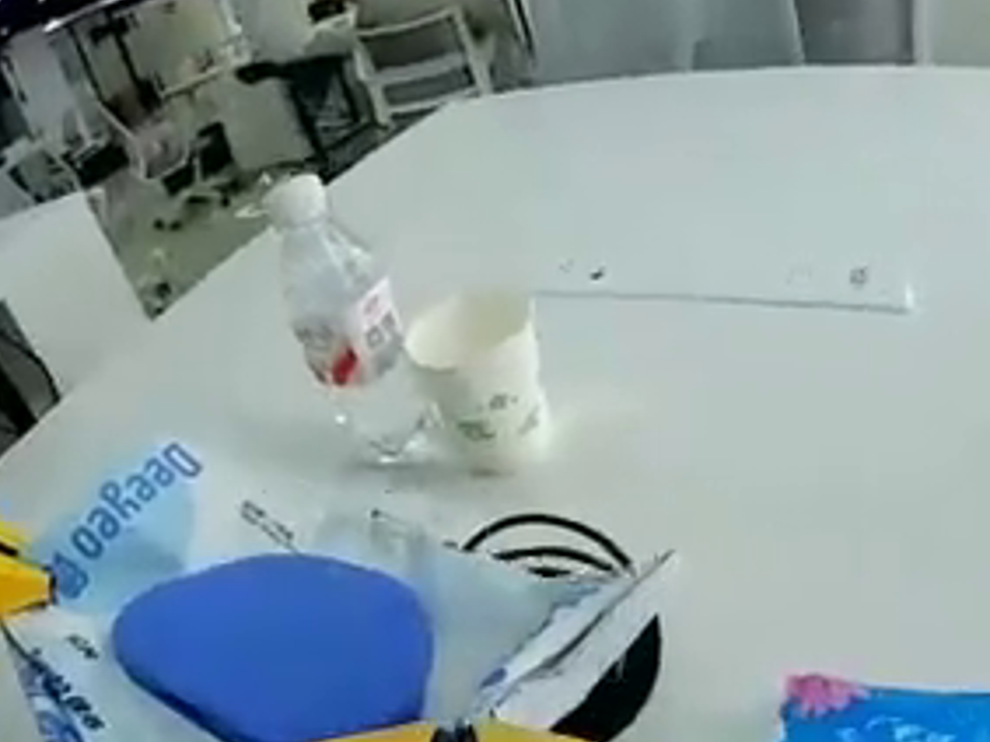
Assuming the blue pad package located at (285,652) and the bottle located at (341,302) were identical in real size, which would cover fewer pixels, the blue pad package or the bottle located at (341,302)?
The bottle
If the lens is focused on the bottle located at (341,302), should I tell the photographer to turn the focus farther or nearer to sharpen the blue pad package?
Nearer
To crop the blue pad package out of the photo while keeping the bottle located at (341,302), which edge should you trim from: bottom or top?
Bottom
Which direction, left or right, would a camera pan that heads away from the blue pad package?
Right
